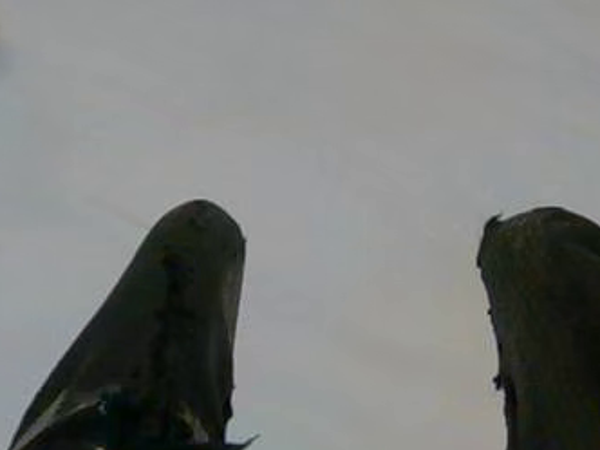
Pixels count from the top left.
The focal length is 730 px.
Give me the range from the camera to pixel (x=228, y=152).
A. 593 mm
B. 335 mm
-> B.
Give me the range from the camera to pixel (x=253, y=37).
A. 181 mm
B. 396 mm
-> B.
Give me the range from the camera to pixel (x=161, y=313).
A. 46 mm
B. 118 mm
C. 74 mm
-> C.
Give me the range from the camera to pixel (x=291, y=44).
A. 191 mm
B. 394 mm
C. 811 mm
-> B.
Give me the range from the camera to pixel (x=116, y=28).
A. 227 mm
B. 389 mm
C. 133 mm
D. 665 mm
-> B.
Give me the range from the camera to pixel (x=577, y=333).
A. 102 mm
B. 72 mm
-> B.
